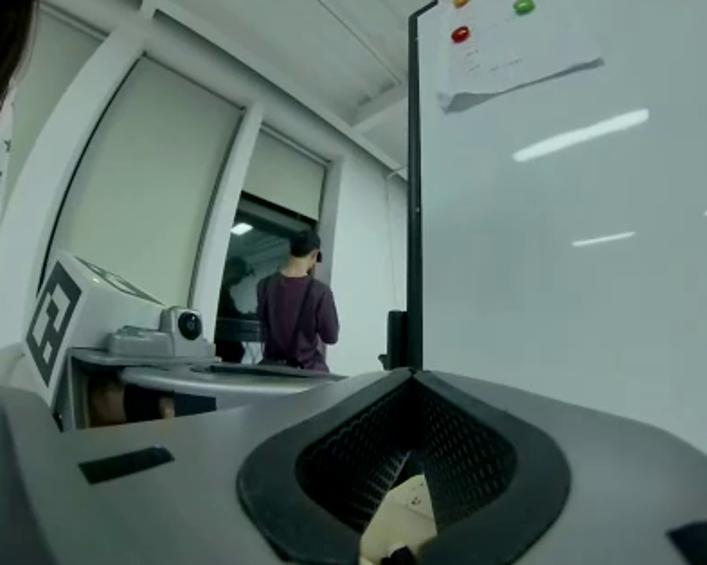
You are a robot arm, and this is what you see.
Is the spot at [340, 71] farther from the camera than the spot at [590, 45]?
yes
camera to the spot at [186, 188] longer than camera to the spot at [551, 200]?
yes
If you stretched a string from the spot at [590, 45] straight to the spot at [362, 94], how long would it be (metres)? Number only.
1.92
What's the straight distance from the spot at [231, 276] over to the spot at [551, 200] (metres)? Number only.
1.69
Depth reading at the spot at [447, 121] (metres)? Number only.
0.27
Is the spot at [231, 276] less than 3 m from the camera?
yes
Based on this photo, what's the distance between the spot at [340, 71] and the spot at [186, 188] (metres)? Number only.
1.24
